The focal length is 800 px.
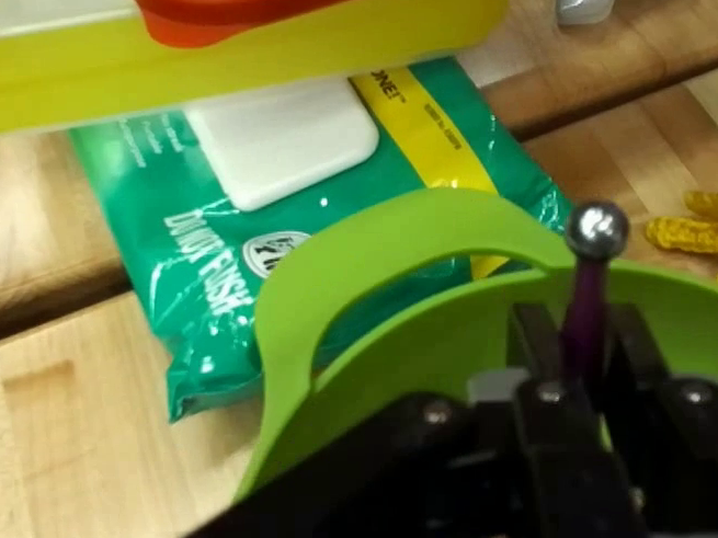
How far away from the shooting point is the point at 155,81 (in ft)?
0.94

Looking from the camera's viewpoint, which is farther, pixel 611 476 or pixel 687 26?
pixel 687 26

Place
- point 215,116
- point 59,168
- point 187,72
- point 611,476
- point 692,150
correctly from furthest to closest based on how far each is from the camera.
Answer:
point 59,168, point 692,150, point 215,116, point 187,72, point 611,476

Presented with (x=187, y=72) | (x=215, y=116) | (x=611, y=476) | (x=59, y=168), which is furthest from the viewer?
(x=59, y=168)

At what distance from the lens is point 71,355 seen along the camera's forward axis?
1.046 ft

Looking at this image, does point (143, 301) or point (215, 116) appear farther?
point (215, 116)

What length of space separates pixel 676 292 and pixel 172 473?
0.18m

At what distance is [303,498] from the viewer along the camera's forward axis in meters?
0.10

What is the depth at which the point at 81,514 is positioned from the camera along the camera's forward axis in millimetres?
290

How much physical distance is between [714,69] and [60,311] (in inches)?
12.25

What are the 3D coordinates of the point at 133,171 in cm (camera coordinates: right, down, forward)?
(-8.4, -3.7, 31.4)

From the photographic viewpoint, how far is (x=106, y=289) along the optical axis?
1.136ft

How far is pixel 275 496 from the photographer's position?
10.1cm

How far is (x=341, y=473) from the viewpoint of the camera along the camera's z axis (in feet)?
0.35

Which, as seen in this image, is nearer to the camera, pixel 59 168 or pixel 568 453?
pixel 568 453

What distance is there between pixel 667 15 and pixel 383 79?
0.16 m

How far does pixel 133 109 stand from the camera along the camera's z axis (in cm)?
29.8

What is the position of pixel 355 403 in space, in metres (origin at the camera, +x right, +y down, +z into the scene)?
(-0.001, 0.038, 0.226)

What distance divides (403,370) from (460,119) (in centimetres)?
11.5

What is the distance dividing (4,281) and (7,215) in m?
0.03

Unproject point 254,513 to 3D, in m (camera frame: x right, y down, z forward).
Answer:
(-0.012, 0.030, 0.099)

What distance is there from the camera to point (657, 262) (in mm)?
314

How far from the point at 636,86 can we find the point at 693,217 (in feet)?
0.25
